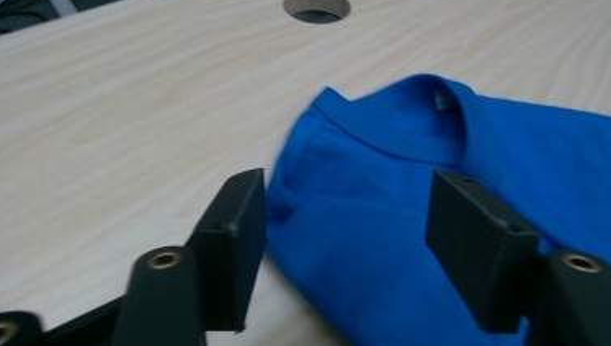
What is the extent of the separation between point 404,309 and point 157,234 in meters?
0.104

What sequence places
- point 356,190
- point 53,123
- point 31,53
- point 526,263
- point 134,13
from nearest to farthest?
1. point 526,263
2. point 356,190
3. point 53,123
4. point 31,53
5. point 134,13

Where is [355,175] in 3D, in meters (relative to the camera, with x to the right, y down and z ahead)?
(0.023, 0.001, 0.165)

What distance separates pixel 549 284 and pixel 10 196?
199 millimetres

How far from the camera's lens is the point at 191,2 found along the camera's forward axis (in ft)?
0.844

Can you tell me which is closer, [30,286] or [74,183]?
[30,286]

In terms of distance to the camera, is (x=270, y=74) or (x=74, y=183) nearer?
(x=74, y=183)

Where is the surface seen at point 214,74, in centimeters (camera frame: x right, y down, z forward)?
(-5.3, -5.8, 21.1)

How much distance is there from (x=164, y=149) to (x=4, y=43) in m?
0.140

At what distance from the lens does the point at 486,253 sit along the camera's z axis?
73 millimetres

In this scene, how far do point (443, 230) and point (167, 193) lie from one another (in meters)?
0.121

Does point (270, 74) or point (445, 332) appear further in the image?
point (270, 74)

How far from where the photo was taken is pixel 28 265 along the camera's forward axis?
0.464ft

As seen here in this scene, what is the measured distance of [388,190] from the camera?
0.162 meters

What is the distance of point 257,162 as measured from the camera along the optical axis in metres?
0.174

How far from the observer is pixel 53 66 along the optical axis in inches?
8.30

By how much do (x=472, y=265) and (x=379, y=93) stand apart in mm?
141

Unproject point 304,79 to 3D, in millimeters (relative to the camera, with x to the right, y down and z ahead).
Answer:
(0, -56, 212)

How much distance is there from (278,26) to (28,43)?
0.508 feet

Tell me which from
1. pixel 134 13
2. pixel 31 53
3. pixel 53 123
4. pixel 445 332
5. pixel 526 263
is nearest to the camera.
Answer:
pixel 526 263

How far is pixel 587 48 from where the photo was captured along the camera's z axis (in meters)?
0.241

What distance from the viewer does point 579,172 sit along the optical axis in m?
0.176

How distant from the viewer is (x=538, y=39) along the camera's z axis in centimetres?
24.5
